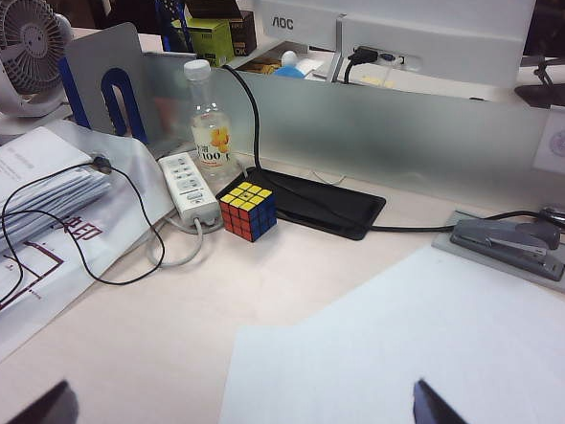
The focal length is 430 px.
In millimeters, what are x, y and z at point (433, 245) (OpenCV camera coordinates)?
(207, 46, 599)

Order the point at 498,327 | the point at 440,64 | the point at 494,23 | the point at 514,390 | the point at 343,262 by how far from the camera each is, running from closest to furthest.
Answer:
the point at 514,390 → the point at 498,327 → the point at 343,262 → the point at 494,23 → the point at 440,64

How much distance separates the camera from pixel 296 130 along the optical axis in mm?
760

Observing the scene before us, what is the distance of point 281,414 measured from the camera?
426 millimetres

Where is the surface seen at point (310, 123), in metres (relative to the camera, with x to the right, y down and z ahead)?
(0.048, -0.149, 0.736)

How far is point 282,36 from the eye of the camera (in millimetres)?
924

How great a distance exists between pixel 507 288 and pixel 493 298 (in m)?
0.025

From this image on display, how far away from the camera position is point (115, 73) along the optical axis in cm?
78.8

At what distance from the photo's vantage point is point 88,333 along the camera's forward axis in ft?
1.730

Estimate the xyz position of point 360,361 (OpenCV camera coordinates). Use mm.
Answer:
(83, 160, 465)

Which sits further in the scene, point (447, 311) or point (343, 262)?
point (343, 262)

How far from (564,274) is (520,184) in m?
0.137

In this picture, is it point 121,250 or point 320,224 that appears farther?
point 320,224

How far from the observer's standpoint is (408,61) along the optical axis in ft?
2.417

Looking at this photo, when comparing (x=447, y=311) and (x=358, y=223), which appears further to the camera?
(x=358, y=223)

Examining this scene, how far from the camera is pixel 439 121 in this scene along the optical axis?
2.027 ft

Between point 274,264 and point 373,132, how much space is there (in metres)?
0.266

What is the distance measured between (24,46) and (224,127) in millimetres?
449

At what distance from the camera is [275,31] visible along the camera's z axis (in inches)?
36.61

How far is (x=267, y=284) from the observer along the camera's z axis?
0.567 metres

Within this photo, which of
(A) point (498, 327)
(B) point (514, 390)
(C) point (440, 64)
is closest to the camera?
(B) point (514, 390)

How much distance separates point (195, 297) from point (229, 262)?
0.234ft

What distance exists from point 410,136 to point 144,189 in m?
0.414
